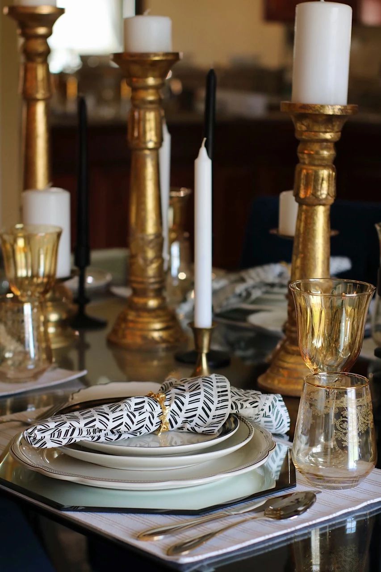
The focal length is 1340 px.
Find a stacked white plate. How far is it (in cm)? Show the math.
Pixel: (150, 451)
Edge pixels: (12, 453), (271, 451)
Size in pixels = √((271 - 12)² + (453 - 451)²) = 259 px
Actual size ≈ 25.9 cm
Depth = focal length · actual size / size in pixels = 1340 · 25.9 / 259 = 134.0 cm
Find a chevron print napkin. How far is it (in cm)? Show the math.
Pixel: (147, 414)
Edge pixels: (23, 433), (282, 398)
Size in pixels = √((282 - 23)² + (433 - 398)²) = 261 px
Actual size ≈ 27.0 cm
Depth = focal length · actual size / size in pixels = 1340 · 27.0 / 261 = 138.6 cm
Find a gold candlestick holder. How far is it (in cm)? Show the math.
Pixel: (40, 136)
Edge pixels: (28, 6), (58, 346)
Size in pixels = √((58 - 28)² + (346 - 6)²) = 341 px
Actual size ≈ 55.1 cm
Depth = focal length · actual size / size in pixels = 1340 · 55.1 / 341 = 216.5 cm
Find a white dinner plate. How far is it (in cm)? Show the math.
Pixel: (142, 477)
Edge pixels: (18, 461), (266, 459)
Size in pixels = √((266 - 18)² + (461 - 459)²) = 248 px
Actual size ≈ 24.6 cm
Depth = focal length · actual size / size in pixels = 1340 · 24.6 / 248 = 132.9 cm
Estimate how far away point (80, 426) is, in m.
1.33
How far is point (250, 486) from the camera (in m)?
1.33
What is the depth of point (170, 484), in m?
1.29
